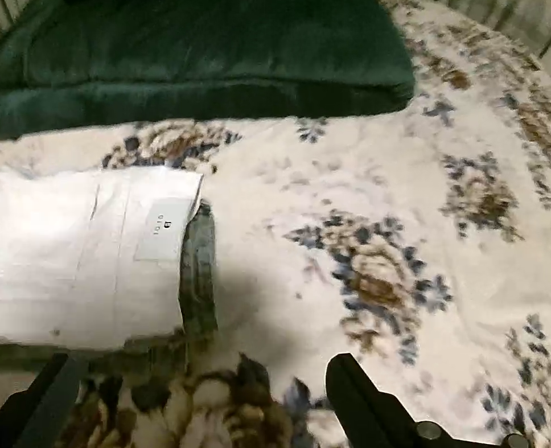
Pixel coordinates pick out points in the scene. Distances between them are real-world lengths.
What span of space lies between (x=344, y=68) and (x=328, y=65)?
0.075 ft

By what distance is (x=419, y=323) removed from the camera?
0.359 m

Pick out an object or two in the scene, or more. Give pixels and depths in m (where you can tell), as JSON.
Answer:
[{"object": "folded pants", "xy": [66, 262]}, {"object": "bed", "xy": [375, 193], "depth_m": 0.438}]

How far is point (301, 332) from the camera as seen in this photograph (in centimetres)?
33.1

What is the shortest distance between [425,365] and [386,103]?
1.186ft

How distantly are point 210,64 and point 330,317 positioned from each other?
33.4 cm

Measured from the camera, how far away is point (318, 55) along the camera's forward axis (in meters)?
0.446

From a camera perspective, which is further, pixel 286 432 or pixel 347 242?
pixel 347 242

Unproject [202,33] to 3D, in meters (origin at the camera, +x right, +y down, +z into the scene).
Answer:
(-0.084, -0.256, 0.415)

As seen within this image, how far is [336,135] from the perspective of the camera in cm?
47.8

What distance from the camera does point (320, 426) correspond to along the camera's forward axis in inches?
11.34

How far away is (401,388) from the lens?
31.8 cm

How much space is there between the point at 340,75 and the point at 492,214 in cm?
30.5

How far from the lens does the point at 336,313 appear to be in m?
0.347

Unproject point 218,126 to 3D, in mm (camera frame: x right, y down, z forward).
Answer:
(-71, -130, 449)

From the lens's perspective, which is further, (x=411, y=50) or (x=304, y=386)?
(x=411, y=50)

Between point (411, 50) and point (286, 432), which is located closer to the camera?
point (286, 432)

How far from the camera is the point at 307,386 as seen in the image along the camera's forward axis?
30.6 centimetres
